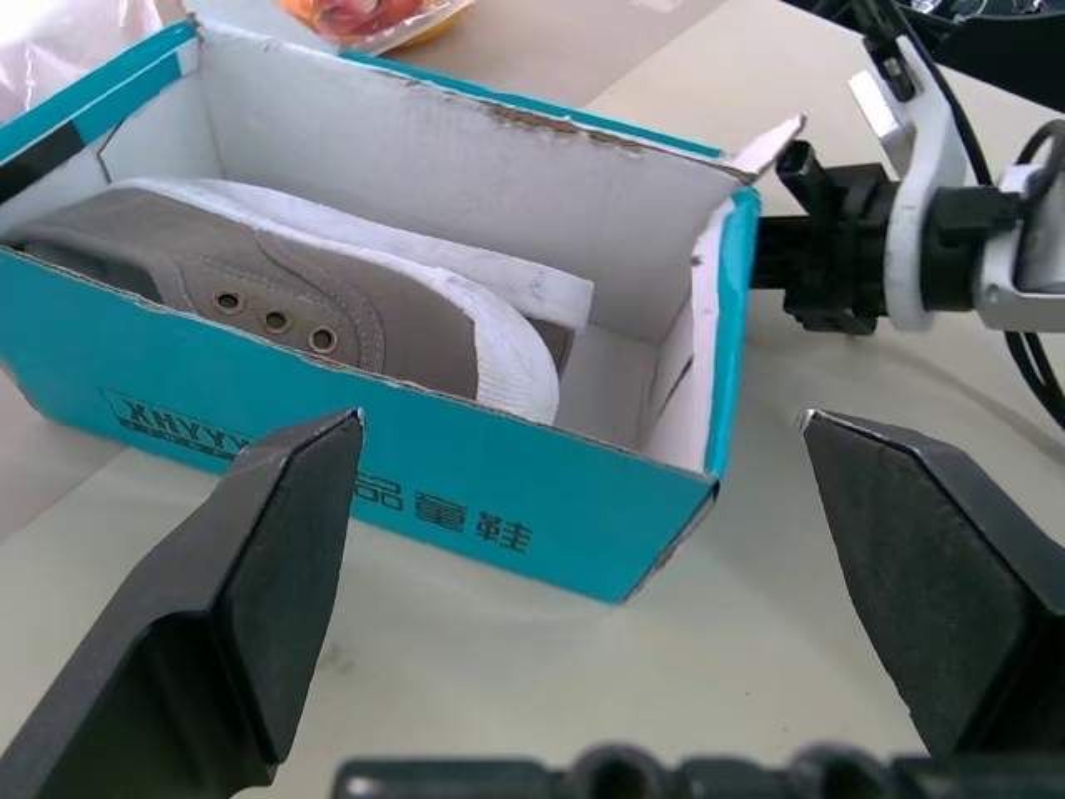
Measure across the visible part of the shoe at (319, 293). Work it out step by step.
Actual span ≈ 15.7 cm
Opposite edges: (52, 214), (554, 364)
Apparent span = √((554 - 52)² + (364 - 214)²) = 524 px
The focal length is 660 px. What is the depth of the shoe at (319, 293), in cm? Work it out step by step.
Depth = focal length × actual span / apparent span = 660 × 15.7 / 524 = 19.8 cm
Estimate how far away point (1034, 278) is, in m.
0.22
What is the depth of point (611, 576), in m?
0.20
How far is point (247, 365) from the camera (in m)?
0.17
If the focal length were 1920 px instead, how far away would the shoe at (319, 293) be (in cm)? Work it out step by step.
Depth = focal length × actual span / apparent span = 1920 × 15.7 / 524 = 57.5 cm
